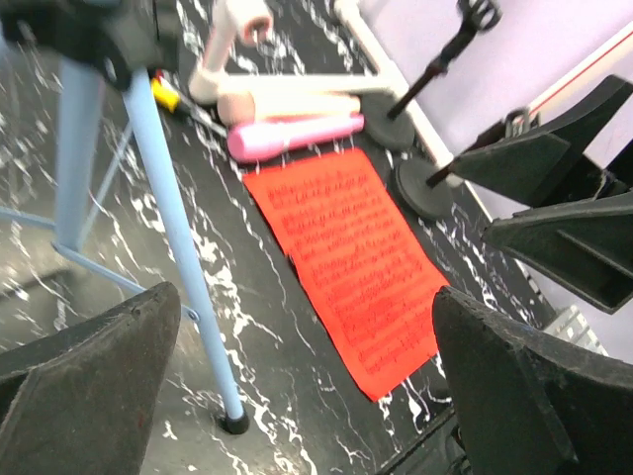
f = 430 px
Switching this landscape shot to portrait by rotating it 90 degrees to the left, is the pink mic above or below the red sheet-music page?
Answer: below
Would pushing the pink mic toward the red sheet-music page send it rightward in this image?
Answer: yes
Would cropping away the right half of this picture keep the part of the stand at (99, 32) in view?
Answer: yes
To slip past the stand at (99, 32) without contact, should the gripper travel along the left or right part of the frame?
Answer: right
